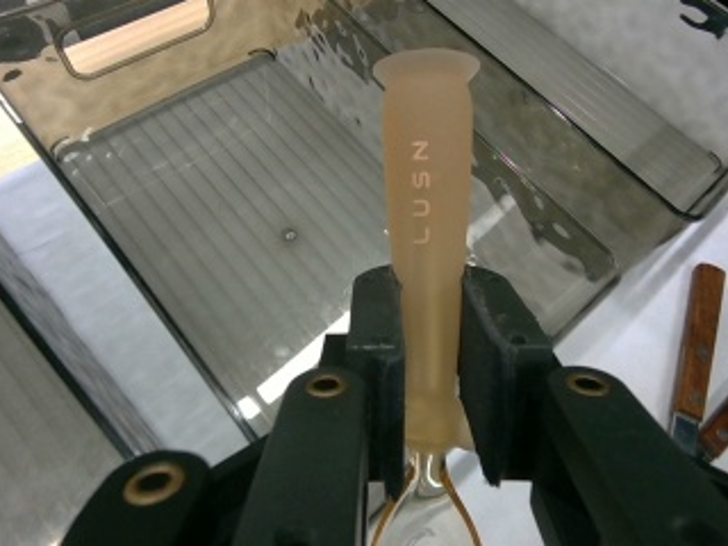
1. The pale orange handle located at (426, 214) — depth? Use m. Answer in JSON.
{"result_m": 0.08}
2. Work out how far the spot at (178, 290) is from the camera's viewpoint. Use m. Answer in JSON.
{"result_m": 0.25}
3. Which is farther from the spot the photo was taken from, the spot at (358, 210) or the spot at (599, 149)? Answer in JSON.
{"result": "spot at (358, 210)"}
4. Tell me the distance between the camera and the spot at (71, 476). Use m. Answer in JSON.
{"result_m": 0.21}
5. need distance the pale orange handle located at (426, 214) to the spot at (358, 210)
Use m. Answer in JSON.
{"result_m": 0.21}
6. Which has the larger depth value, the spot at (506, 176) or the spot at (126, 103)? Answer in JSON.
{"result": "spot at (126, 103)"}
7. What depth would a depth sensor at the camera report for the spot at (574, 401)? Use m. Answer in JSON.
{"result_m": 0.06}
